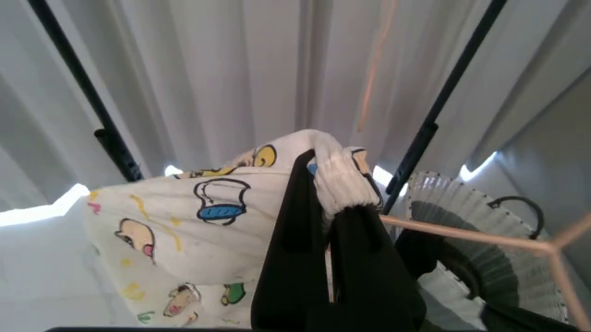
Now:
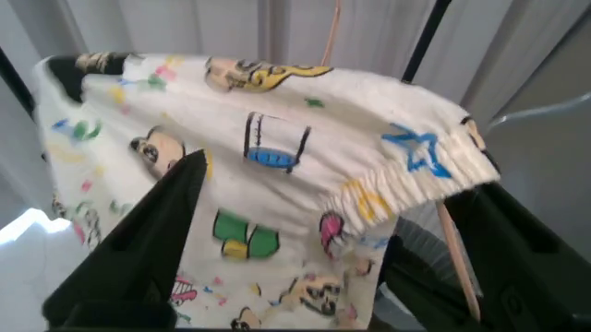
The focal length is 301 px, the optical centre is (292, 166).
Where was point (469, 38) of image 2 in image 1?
[532, 17]
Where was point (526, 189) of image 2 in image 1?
[584, 186]
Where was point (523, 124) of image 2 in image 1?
[585, 115]
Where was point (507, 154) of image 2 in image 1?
[563, 147]
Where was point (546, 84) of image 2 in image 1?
out of view
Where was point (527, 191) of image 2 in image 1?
[585, 188]
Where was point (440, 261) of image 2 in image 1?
[483, 257]
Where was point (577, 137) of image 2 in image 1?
out of view
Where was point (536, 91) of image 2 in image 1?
out of view
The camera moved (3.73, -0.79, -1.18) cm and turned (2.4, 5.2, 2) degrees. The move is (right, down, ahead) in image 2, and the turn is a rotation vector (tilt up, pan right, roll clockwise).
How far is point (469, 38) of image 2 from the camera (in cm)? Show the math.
Match in image 1: (532, 17)
Lens distortion: small
With the camera's turn undone = (532, 17) rotated by (-2.4, -5.2, -2) degrees = (482, 34)
Disparity in x = 482 − 469 = 13 px
Pixels from centre = 482 − 292 = 190 px
Depth = (focal length × move right − pixels from centre × move ahead) / disparity = (301 × 3.73 − 190 × (-1.18)) / 13 = (1122.73 − (-224.2)) / 13 = 1346.93 / 13 = 103.6 cm
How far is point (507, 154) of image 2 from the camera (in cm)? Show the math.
Match in image 1: (563, 147)
Lens distortion: small
With the camera's turn undone = (563, 147) rotated by (-2.4, -5.2, -2) degrees = (516, 152)
Disparity in x = 516 − 507 = 9 px, too small to triangulate
Depth ≈ 141.2 cm
